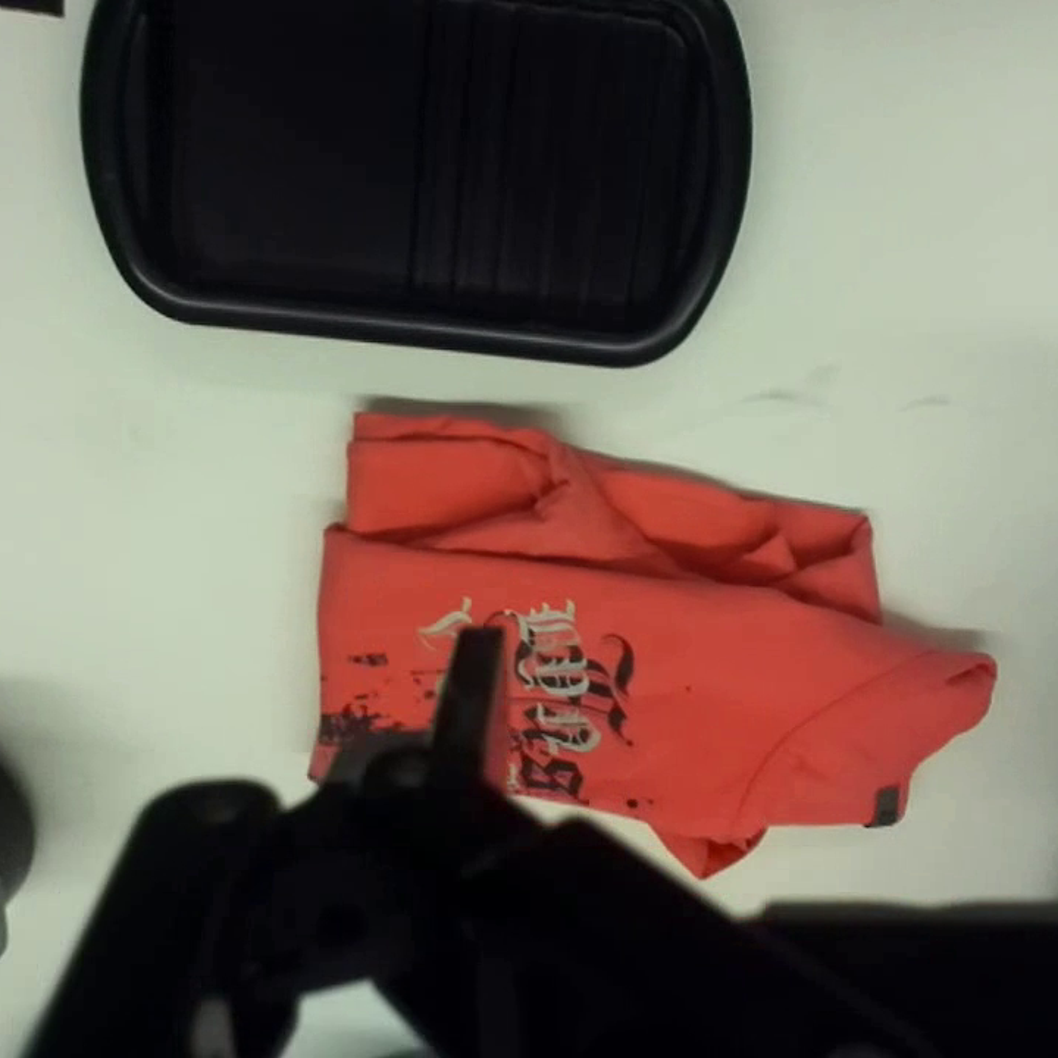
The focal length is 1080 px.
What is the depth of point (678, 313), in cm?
44.5
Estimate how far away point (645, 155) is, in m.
0.441
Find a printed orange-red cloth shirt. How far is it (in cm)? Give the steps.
Position in the image: (725, 707)
Edges: (321, 577), (949, 738)
Apparent span = sqrt((949 - 321)**2 + (738 - 577)**2) = 648 px
True span ~ 29.5 cm
Distance = focal length * true span / apparent span = 1080 * 29.5 / 648 = 49.2 cm
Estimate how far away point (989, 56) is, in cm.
44.2
